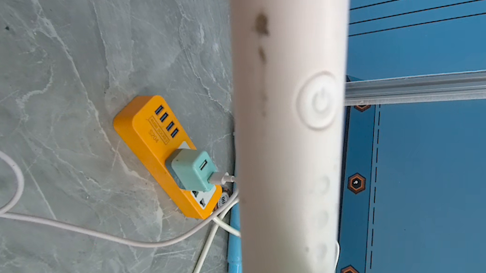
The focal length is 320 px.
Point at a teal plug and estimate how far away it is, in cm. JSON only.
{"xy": [192, 165], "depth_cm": 32.7}
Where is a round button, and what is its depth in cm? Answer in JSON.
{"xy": [320, 93], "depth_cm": 6.0}
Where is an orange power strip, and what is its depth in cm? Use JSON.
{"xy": [148, 126], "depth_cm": 33.0}
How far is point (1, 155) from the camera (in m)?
0.215
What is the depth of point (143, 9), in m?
0.362
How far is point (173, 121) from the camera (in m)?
0.360
